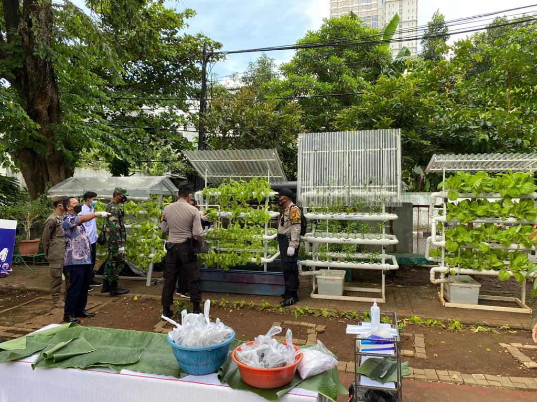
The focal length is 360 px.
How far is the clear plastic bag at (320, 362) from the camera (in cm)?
251.4
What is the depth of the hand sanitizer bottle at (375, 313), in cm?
274.4
